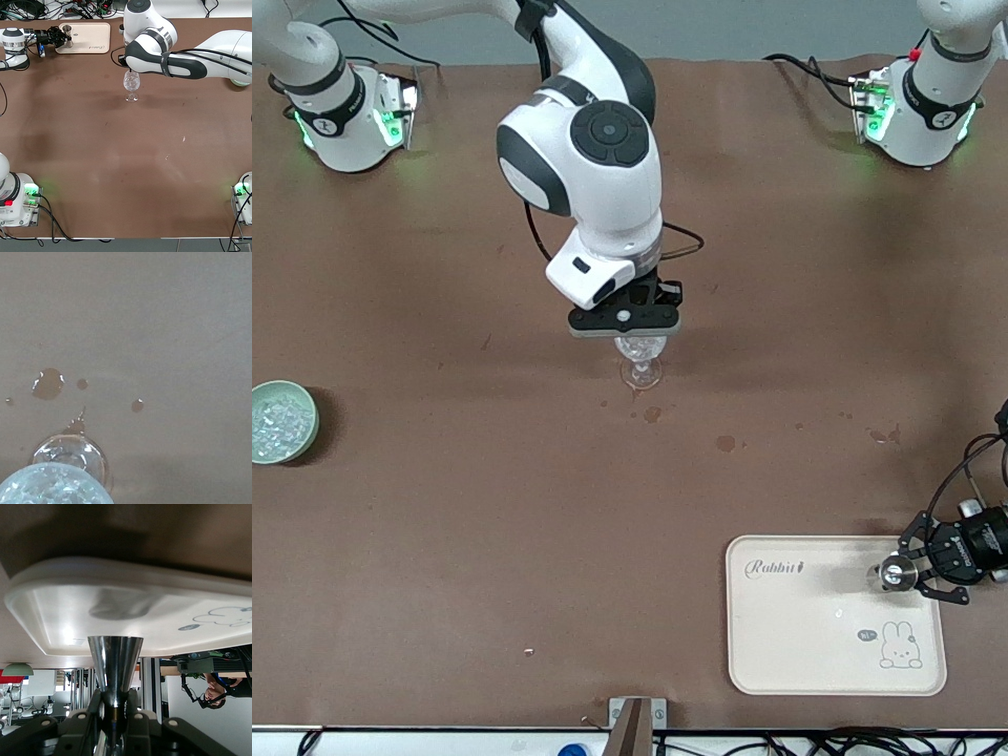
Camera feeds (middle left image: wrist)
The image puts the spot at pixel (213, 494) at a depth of 37 cm.
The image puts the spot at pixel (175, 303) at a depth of 36 cm.
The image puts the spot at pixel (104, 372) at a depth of 36 cm.
